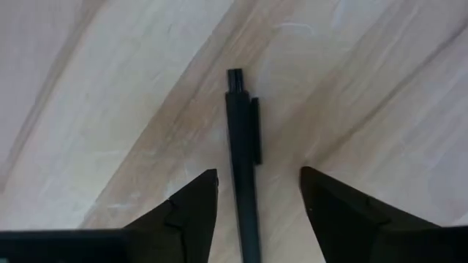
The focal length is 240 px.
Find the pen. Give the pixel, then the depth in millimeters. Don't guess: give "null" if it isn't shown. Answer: <241, 146>, 111 millimeters
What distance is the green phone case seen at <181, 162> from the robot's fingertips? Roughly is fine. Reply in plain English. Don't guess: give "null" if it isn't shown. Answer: null
